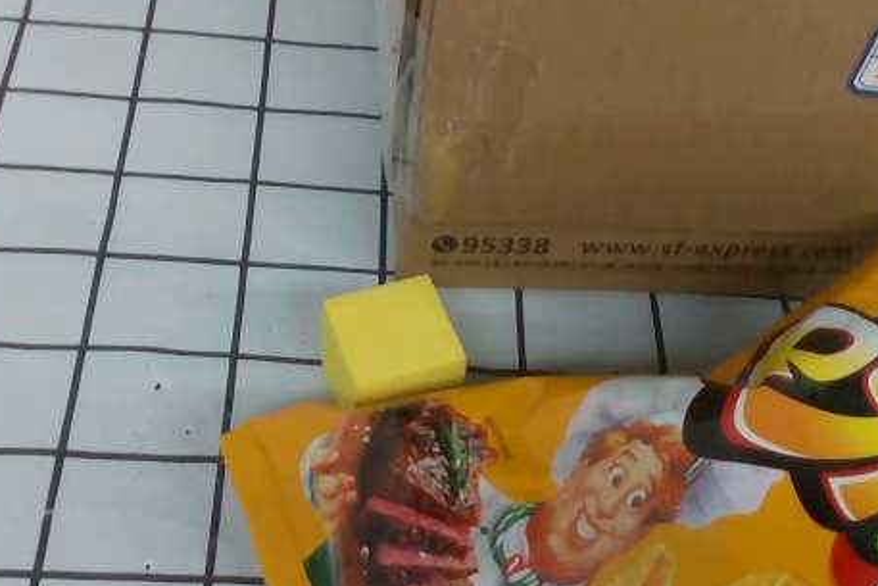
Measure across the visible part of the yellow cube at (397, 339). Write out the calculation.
Physical size ≈ 4.4 cm
Endpoints: (323, 357), (452, 327)
Size in pixels = √((452 - 323)² + (357 - 327)²) = 132 px
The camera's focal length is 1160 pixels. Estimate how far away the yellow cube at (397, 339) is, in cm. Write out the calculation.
Depth = focal length · physical size / size in pixels = 1160 · 4.4 / 132 = 38.7 cm
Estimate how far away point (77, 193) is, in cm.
43.0
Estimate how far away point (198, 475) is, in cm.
36.5
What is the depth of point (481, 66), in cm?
32.3
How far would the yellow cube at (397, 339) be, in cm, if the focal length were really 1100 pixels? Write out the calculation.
Depth = focal length · physical size / size in pixels = 1100 · 4.4 / 132 = 36.7 cm
